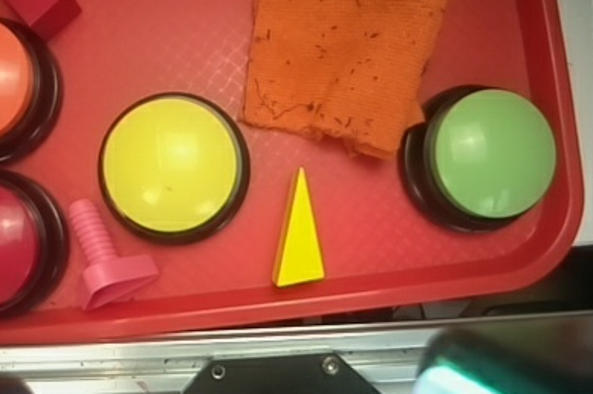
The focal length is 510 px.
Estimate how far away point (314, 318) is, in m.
0.288
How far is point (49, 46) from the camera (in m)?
0.292
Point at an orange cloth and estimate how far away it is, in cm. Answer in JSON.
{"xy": [346, 54], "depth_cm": 27.3}
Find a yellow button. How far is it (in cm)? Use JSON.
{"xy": [173, 167], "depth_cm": 26.6}
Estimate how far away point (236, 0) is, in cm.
29.4
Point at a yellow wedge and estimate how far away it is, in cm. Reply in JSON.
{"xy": [298, 238], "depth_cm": 27.7}
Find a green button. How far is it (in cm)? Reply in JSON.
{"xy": [486, 153], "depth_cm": 26.8}
